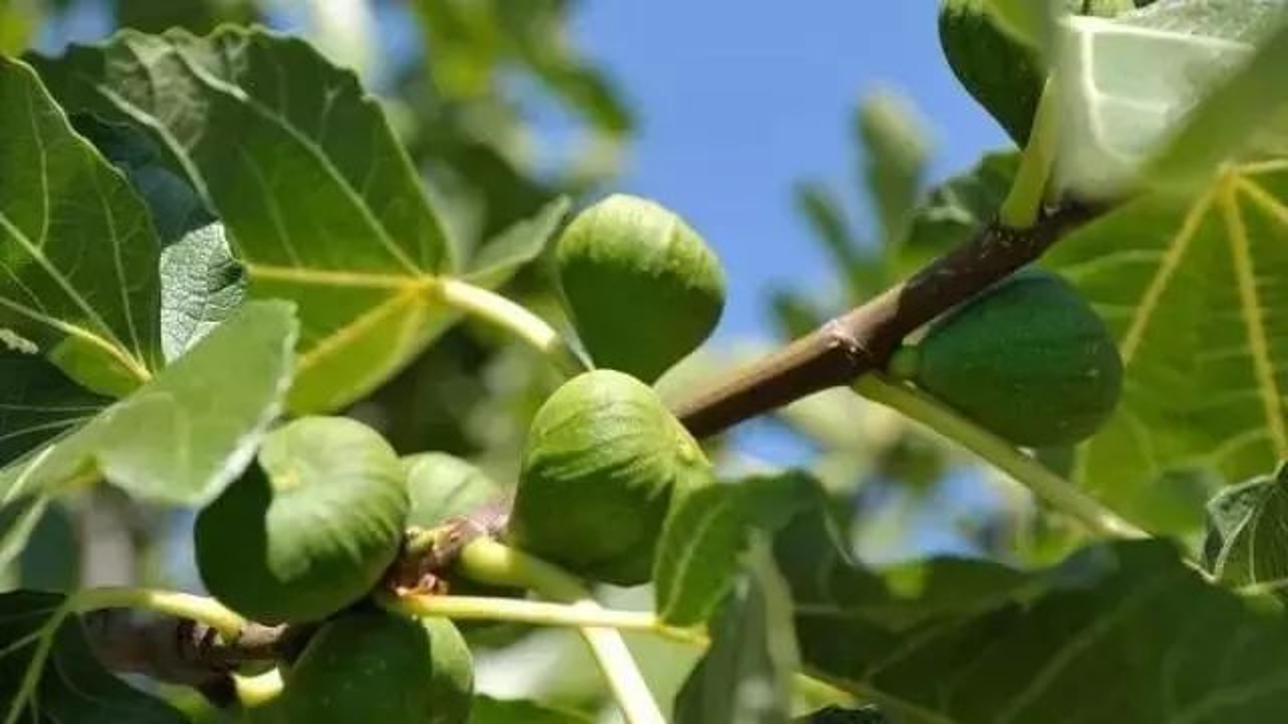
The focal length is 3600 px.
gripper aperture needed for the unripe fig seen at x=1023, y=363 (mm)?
Approx. 32 mm.
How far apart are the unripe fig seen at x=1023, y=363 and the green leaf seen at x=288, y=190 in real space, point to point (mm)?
Approx. 196 mm.
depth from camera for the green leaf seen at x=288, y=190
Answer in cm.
Approx. 78.4 cm.
